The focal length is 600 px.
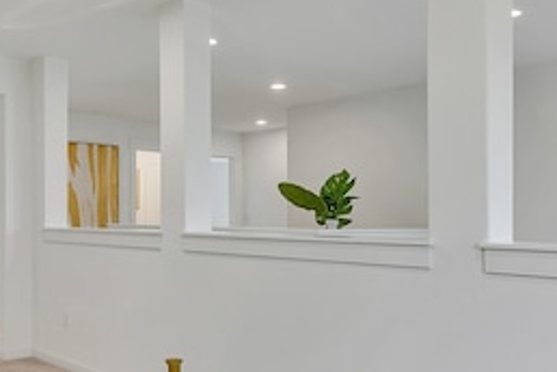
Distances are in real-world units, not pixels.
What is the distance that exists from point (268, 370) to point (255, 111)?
4.87 meters

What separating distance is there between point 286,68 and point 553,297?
3.65 metres

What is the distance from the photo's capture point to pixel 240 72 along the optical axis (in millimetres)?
5606

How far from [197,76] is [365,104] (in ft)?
11.5

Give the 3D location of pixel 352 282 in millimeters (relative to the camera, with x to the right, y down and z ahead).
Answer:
(293, 425, 2751)

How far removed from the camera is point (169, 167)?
3566 millimetres

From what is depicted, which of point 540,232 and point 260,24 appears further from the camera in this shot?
point 540,232

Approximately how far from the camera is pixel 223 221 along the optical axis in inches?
370

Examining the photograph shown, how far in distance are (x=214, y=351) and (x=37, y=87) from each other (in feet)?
8.63

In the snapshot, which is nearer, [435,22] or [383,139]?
[435,22]

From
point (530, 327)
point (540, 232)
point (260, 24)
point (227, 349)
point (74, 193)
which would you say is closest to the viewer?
point (530, 327)

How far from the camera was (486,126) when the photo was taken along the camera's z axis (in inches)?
97.9

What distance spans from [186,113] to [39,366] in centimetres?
225

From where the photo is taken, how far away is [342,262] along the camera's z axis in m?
2.78

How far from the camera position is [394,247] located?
2635 millimetres

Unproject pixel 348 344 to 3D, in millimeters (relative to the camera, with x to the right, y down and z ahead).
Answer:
(280, 700, 2739)

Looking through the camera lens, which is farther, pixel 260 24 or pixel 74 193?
pixel 74 193

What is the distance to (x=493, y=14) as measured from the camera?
255 centimetres

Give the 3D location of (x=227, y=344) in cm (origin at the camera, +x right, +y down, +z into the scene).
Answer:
(-28, 85, 318)

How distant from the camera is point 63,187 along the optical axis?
4.49 metres

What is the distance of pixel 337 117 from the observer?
707 centimetres

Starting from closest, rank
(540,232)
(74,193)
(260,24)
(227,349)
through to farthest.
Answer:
(227,349) → (260,24) → (540,232) → (74,193)

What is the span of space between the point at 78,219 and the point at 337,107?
3.22 m
